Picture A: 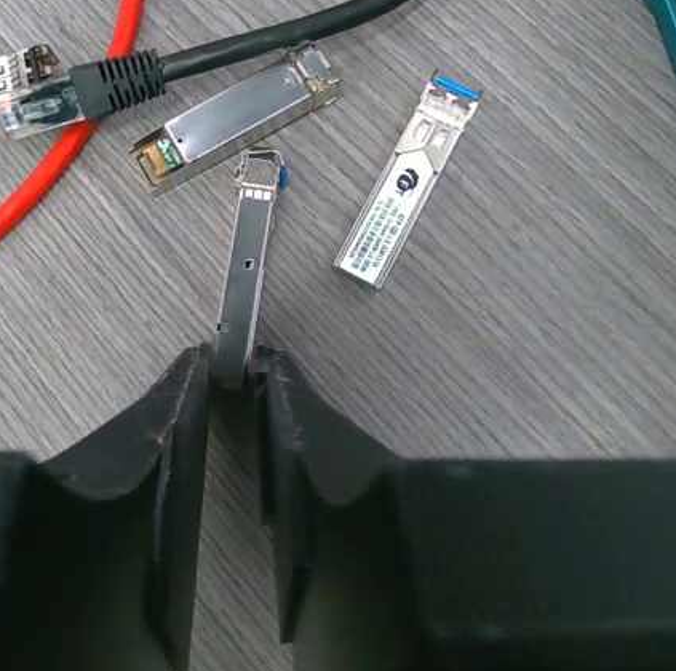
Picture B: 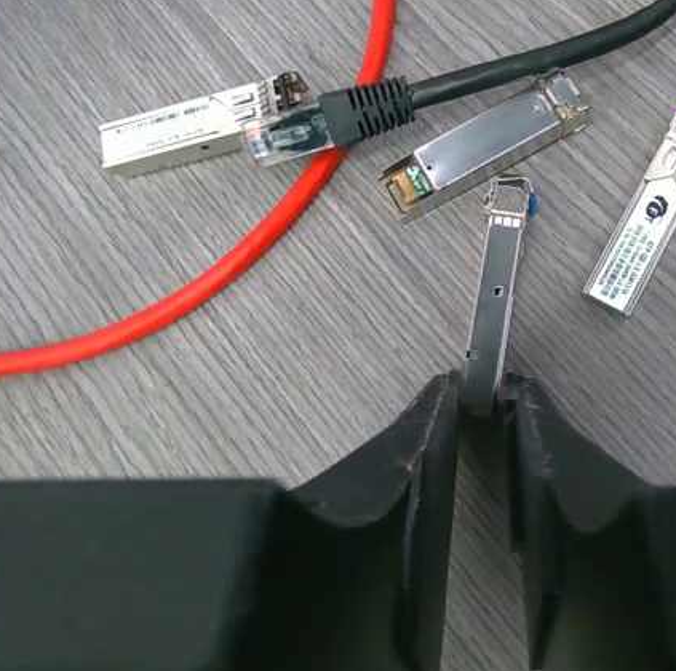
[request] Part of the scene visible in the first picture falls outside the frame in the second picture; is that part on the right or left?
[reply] right
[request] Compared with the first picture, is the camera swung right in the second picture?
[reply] no
